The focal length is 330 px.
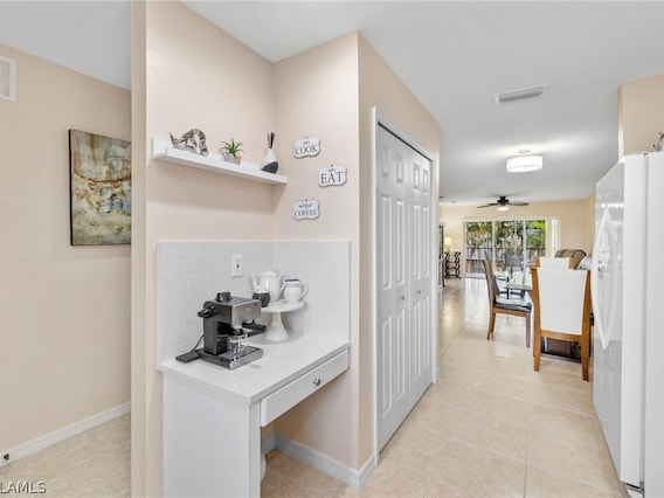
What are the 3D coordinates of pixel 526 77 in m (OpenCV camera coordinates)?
(1.34, -1.18, 2.21)

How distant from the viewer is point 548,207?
9.20 meters

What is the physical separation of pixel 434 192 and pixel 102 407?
120 inches

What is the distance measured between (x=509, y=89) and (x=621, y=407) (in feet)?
6.96

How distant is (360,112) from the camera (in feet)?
5.65

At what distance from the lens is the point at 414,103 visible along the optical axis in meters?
2.51

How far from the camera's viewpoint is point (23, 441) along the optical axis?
1.95m

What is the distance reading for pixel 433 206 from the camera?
2.86 m

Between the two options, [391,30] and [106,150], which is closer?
[391,30]

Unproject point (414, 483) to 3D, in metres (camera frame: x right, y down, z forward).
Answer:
(0.45, 1.26, 1.75)

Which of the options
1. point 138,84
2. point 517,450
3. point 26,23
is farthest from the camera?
point 517,450

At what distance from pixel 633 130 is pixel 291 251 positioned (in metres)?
2.39

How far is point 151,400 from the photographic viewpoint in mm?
1419

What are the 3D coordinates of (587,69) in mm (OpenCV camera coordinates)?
(1658, -1163, 2081)

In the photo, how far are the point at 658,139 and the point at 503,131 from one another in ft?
4.59

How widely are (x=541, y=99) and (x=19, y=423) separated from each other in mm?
4181

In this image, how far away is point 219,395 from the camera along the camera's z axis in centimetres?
122

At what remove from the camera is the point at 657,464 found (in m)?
1.46

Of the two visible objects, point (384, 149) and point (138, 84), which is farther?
point (384, 149)

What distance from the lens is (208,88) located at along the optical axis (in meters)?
1.65

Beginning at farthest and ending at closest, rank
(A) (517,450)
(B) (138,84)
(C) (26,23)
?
(A) (517,450)
(C) (26,23)
(B) (138,84)

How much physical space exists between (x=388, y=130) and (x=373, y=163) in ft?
1.23
